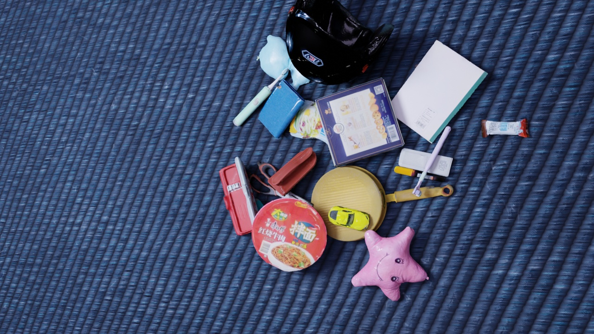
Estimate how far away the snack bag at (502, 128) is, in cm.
101.0
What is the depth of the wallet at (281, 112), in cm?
116.6
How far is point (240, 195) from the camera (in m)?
1.14
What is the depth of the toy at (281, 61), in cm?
118.7
